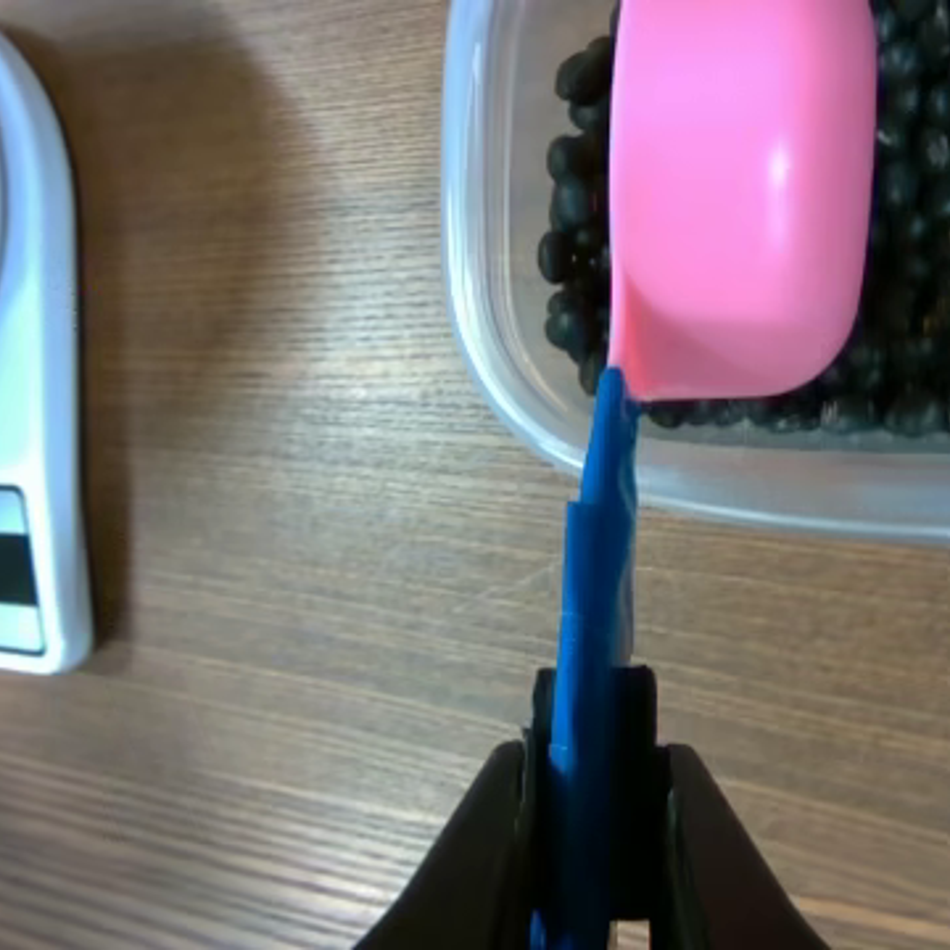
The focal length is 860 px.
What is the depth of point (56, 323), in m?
0.262
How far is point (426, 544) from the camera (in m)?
0.238
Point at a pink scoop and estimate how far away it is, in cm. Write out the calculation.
Location: (742, 106)
Edge pixels: (610, 200), (869, 200)
Size in pixels = 869 - 610 = 259 px
Physical size ≈ 3.7 cm
Depth = focal length × physical size / size in pixels = 860 × 3.7 / 259 = 12.3 cm
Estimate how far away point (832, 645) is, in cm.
20.0
